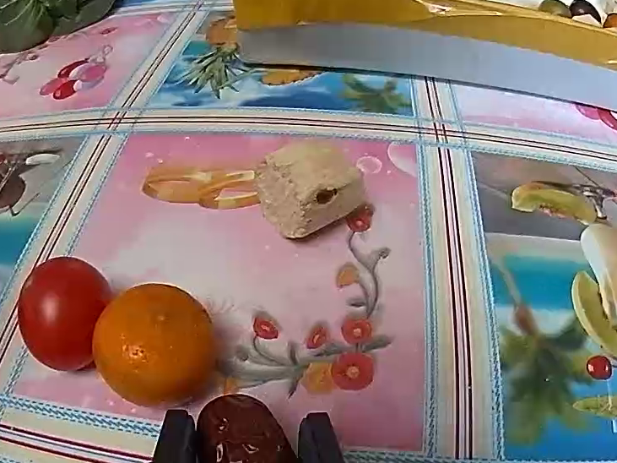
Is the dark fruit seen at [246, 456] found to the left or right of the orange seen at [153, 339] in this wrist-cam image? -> Right.
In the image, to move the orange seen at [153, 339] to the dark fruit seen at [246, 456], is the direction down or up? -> Down.
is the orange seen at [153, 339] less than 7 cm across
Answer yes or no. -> Yes.
